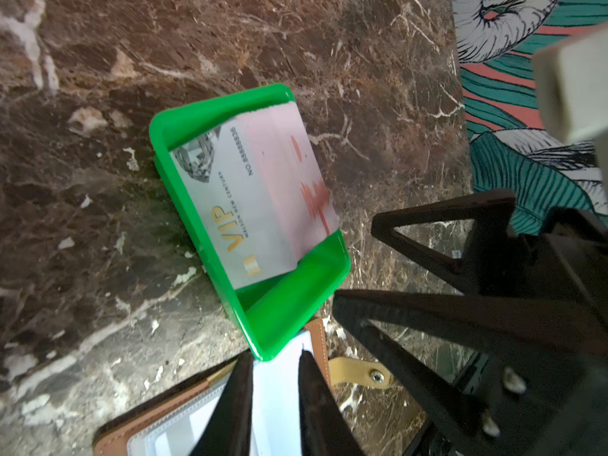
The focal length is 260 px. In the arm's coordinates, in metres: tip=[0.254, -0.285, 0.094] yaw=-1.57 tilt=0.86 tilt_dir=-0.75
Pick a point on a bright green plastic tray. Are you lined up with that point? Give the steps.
Bright green plastic tray: at (271, 308)
Spot straight below the gripper: (187, 321)
Error right in the image ≈ 0.051 m
Error up in the image ≈ 0.004 m
Image right, in the arm's axes = (cos(yaw), sin(yaw)) = (cos(-1.57), sin(-1.57)) = (0.001, -1.000)
Image up, in the arm's axes = (-sin(yaw), cos(yaw)) = (1.000, 0.001)
Move = error right * image right + error up * image up = 0.051 * (0.001, -1.000) + 0.004 * (1.000, 0.001) = (0.004, -0.051) m
Goal = tip + move = (0.254, -0.285) + (0.004, -0.051) = (0.258, -0.336) m
Distance to move = sqrt(0.004^2 + (-0.051)^2) = 0.051 m
Lined up (within 0.02 m)? 0.051 >= 0.02, so no
